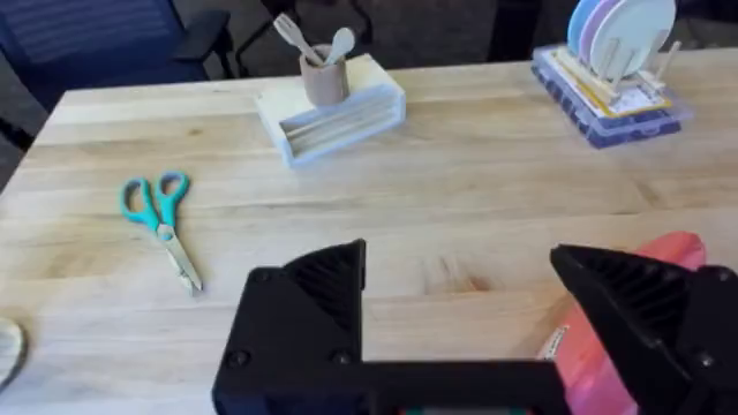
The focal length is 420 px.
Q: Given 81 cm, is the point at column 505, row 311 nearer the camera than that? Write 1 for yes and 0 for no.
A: 1
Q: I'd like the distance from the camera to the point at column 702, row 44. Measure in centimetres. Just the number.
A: 180.5
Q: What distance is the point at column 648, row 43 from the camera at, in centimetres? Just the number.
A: 55.7
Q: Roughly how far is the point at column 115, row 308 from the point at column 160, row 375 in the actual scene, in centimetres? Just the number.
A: 9.5
